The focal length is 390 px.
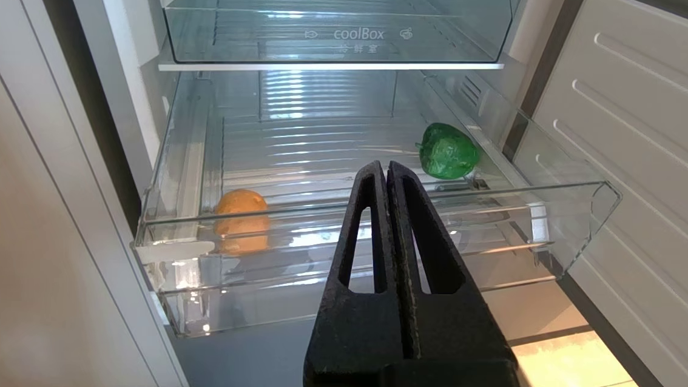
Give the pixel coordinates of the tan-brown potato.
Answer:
[240, 219]

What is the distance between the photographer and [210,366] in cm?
77.8

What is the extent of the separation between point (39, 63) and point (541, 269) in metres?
0.65

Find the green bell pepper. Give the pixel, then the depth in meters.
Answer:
[447,150], 0.551 meters

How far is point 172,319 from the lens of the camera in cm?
36.1

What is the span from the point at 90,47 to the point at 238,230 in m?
0.28

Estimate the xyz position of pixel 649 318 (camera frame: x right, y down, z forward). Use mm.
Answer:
(312, 128, 397)

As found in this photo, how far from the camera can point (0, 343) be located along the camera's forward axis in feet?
2.40

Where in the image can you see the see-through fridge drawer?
(574, 216)

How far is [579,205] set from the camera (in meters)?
0.46

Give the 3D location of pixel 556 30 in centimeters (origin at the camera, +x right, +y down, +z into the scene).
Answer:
(25.6, -19.7, 46.4)

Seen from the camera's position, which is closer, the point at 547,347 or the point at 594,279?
the point at 594,279

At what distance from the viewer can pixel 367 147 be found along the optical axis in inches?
25.93

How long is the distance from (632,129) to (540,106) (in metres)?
0.13

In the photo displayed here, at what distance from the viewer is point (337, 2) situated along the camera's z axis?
0.46 m

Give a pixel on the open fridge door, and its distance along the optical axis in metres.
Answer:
(661, 150), 0.363 metres

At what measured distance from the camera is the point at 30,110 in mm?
468

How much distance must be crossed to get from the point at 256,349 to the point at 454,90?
0.61 metres

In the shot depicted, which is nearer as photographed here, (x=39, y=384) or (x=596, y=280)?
(x=596, y=280)

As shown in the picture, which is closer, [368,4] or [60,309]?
[368,4]

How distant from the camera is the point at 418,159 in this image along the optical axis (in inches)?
24.95
